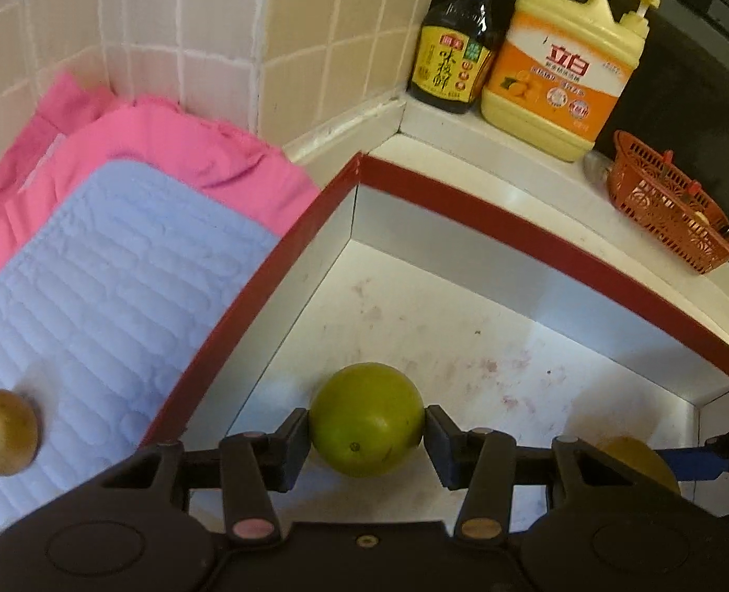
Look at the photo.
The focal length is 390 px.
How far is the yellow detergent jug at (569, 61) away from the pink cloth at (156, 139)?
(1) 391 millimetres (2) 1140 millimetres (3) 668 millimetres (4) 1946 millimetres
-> 1
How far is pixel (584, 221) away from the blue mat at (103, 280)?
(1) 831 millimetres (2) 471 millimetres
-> 2
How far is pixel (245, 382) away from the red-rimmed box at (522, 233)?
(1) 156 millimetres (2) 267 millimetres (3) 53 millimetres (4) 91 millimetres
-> 1
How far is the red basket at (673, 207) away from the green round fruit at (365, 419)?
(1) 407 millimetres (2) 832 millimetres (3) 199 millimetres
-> 1
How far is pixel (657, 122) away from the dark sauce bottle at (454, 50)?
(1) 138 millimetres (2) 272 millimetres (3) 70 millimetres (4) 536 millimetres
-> 2
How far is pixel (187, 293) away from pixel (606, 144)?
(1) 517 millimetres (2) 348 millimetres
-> 1
